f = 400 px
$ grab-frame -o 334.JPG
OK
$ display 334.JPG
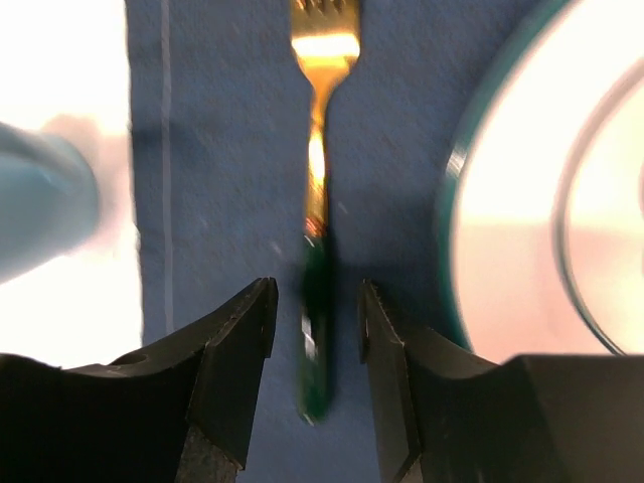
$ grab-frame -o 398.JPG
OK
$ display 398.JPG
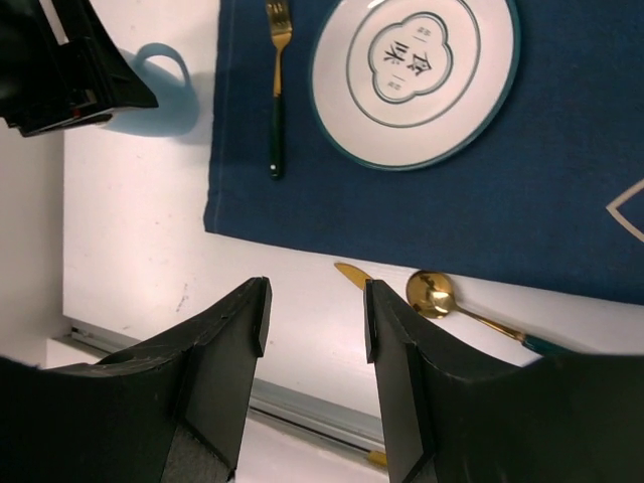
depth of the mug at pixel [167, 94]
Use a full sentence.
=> The mug at pixel [167, 94] lies at roughly 415mm from the camera.
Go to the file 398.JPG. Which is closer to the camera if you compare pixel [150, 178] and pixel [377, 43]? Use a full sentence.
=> Of pixel [150, 178] and pixel [377, 43], nearest the camera position is pixel [377, 43].
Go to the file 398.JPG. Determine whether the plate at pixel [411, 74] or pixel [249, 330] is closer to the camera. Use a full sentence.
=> In the comparison between the plate at pixel [411, 74] and pixel [249, 330], the closer to the camera is pixel [249, 330].
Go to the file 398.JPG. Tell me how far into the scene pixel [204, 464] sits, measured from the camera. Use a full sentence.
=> The z-distance from the camera to pixel [204, 464] is 85mm.
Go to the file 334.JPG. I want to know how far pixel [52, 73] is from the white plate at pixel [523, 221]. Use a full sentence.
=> From pixel [52, 73] to the white plate at pixel [523, 221] it is 207mm.
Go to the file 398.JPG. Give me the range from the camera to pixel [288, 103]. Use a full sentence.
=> The camera depth at pixel [288, 103] is 402mm.
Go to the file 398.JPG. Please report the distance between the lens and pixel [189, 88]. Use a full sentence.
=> Pixel [189, 88] sits 442mm from the camera.
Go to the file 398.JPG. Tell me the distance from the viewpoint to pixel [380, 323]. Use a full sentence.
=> Pixel [380, 323] sits 118mm from the camera.
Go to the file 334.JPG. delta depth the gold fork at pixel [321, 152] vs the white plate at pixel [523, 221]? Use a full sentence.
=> The gold fork at pixel [321, 152] is farther from the camera than the white plate at pixel [523, 221] by 22mm.
